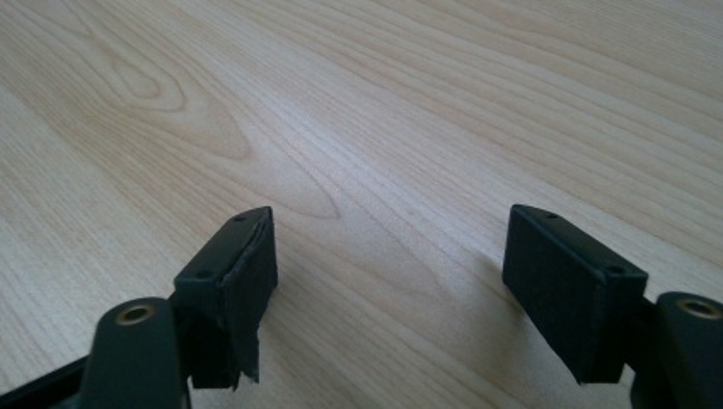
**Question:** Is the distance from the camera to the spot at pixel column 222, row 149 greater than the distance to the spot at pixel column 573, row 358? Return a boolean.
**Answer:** true

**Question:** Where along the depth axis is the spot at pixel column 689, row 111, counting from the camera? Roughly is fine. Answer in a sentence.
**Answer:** The distance from the camera to the spot at pixel column 689, row 111 comes out to 6 inches.

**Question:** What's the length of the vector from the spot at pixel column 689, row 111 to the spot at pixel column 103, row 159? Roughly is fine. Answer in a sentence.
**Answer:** The distance separating the spot at pixel column 689, row 111 and the spot at pixel column 103, row 159 is roughly 9 inches.

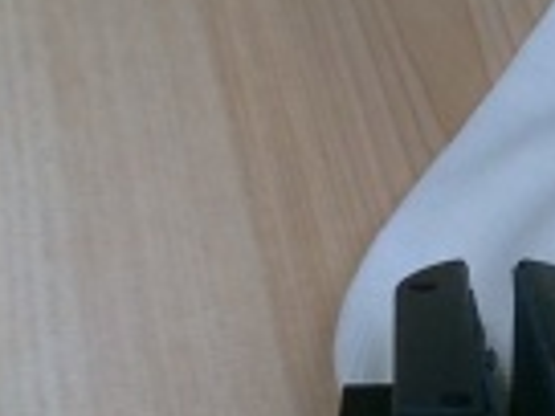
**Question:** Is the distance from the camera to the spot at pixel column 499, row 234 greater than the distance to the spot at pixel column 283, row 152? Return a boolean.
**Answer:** false

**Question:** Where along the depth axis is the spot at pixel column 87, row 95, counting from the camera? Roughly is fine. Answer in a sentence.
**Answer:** The distance from the camera to the spot at pixel column 87, row 95 comes out to 6 inches.

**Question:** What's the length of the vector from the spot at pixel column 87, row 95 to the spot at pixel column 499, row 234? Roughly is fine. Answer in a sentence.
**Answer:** The distance separating the spot at pixel column 87, row 95 and the spot at pixel column 499, row 234 is roughly 3 inches.

